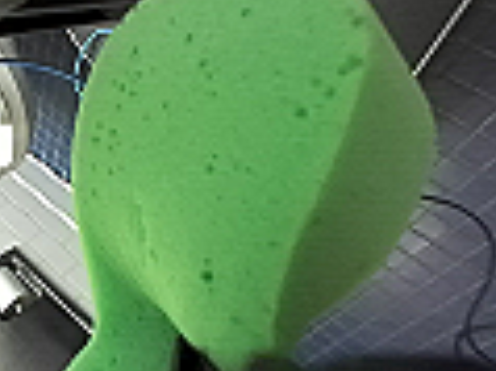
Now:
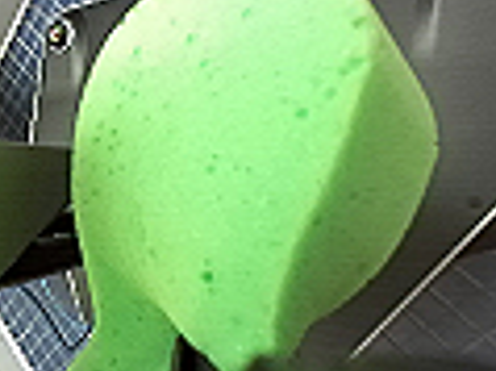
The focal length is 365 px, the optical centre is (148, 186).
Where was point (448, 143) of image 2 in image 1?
out of view
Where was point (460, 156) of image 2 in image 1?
out of view
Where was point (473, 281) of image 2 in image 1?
out of view
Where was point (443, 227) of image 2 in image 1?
out of view
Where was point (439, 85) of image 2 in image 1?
out of view
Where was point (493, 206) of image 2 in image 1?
out of view
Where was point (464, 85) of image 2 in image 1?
out of view
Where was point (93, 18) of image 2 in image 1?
out of view
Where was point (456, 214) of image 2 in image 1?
out of view
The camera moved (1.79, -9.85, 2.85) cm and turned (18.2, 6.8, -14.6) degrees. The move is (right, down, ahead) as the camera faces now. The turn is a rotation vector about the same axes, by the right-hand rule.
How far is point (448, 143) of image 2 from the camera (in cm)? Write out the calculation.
Same point in image 1: out of view, so can't triangulate
Estimated depth ~ 33.8 cm
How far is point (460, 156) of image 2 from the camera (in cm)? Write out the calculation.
Same point in image 1: out of view, so can't triangulate
Estimated depth ~ 33.3 cm
